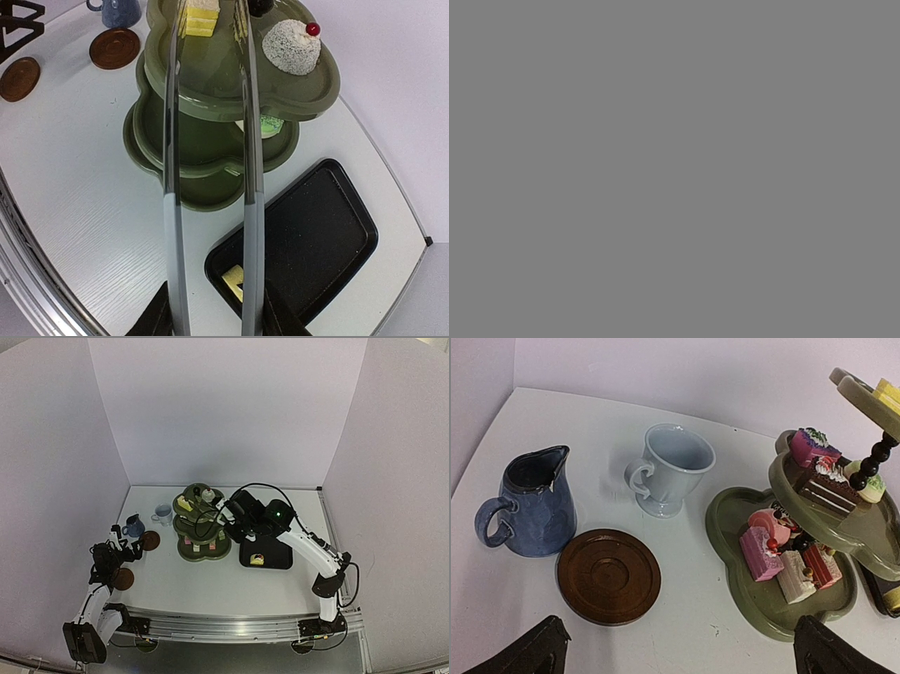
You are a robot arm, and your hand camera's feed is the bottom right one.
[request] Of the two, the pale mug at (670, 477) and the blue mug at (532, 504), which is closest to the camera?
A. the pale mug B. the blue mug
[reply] B
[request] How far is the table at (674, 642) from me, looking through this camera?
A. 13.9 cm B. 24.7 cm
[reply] B
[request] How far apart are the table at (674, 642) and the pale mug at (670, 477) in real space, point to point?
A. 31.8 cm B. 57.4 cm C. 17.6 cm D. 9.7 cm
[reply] C
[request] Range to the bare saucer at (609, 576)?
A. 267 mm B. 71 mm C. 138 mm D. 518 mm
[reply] A
